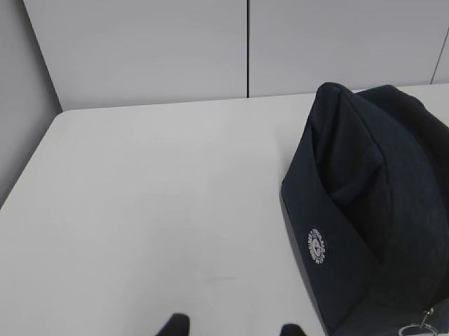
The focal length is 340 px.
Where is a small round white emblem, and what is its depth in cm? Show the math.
Location: (317, 246)
Edges: (316, 229), (316, 263)
Apparent size = 263 − 229 = 34 px
Real size ≈ 3.5 cm
Distance from the camera = focal length × real size / apparent size = 340 × 3.5 / 34 = 35.0 cm
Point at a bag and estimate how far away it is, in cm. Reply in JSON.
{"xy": [365, 203], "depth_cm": 31.2}
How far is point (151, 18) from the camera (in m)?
0.616
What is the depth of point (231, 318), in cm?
36.1
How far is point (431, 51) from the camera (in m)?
0.704
